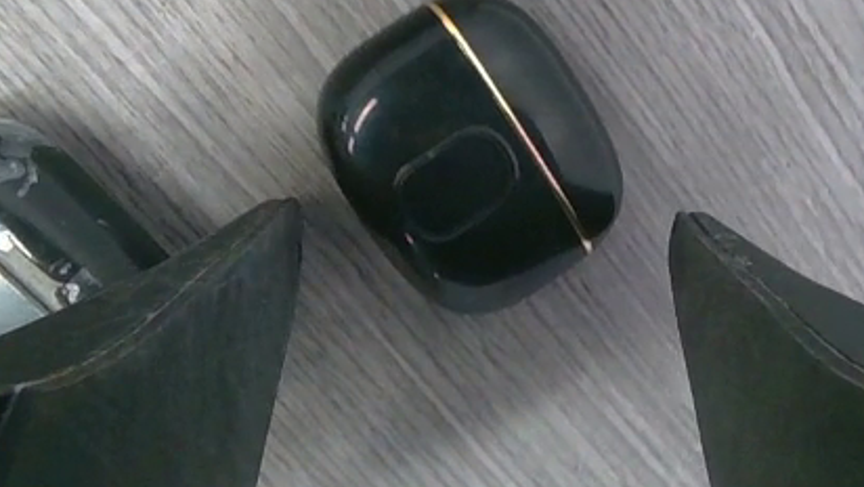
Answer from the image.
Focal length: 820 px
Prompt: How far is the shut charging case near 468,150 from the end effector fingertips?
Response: 1.0 inches.

